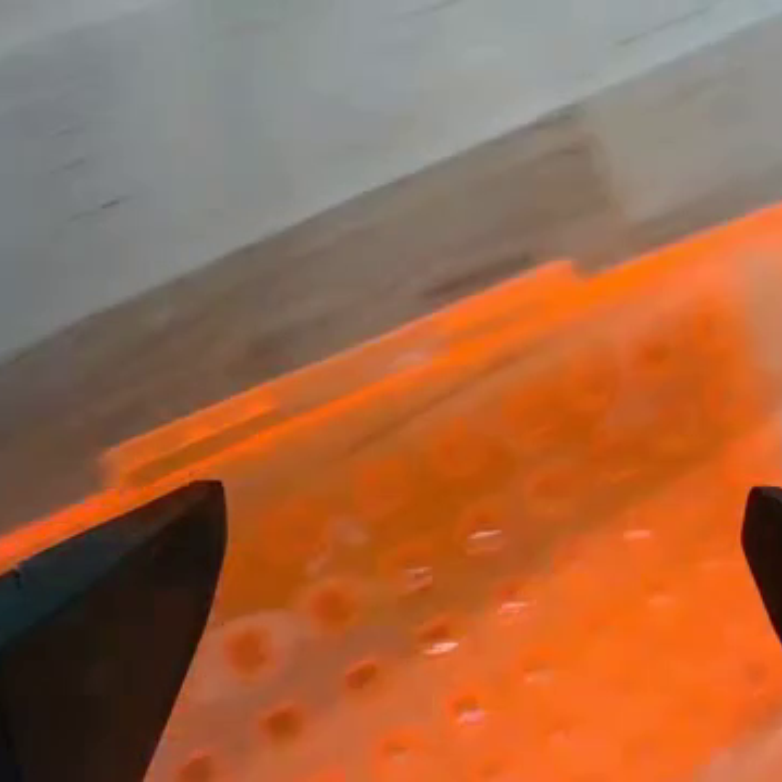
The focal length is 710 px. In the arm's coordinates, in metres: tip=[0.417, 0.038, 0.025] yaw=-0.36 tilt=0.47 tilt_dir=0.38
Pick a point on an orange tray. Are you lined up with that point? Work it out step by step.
Orange tray: pixel (487, 622)
Spot straight below the gripper: (428, 487)
Offset right in the image: about 0.013 m
Offset up in the image: about -0.029 m
Image right, in the arm's axes = (cos(yaw), sin(yaw)) = (cos(-0.36), sin(-0.36)) = (0.936, -0.352)
Image up, in the arm's axes = (-sin(yaw), cos(yaw)) = (0.352, 0.936)
Move = offset right * image right + offset up * image up = 0.013 * (0.936, -0.352) + (-0.029) * (0.352, 0.936) = (0.002, -0.032) m
Target = tip + move = (0.417, 0.038) + (0.002, -0.032) = (0.419, 0.006) m
Length of the move = sqrt(0.002^2 + (-0.032)^2) = 0.032 m
Lined up (within 0.02 m)? 0.032 >= 0.02, so no
